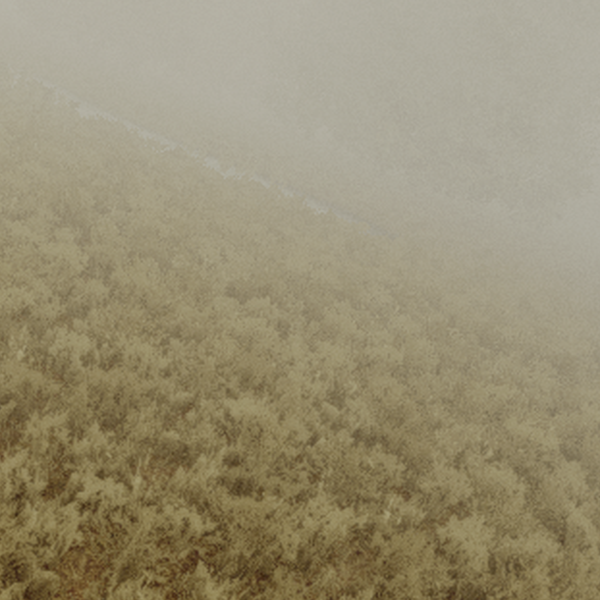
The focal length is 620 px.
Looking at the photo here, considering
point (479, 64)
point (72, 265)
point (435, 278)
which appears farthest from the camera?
point (479, 64)

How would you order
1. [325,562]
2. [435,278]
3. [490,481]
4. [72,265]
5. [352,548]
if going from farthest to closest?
[435,278] > [72,265] > [490,481] > [352,548] > [325,562]

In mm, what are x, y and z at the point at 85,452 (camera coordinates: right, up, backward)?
(-1751, -1234, -4912)

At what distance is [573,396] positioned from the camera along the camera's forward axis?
10638 mm

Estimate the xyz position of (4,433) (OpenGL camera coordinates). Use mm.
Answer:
(-2485, -1112, -5015)

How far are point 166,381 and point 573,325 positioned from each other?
13.6 meters

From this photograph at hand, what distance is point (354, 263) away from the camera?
14400 mm

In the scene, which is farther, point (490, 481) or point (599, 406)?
point (599, 406)

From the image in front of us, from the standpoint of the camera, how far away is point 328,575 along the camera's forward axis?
4905 mm

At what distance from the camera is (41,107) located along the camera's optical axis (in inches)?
663

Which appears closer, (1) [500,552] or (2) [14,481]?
(2) [14,481]

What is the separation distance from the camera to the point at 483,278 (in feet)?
64.4

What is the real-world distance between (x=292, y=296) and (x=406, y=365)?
217 centimetres

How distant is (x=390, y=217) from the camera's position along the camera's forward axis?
2486cm

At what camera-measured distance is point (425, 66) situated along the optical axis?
3239 cm

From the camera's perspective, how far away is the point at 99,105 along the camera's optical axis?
26467mm

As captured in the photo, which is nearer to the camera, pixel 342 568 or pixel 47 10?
pixel 342 568

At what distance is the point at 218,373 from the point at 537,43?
30.5m

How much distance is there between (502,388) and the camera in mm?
9365

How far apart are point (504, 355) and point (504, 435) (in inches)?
177

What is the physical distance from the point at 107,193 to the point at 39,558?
8617mm
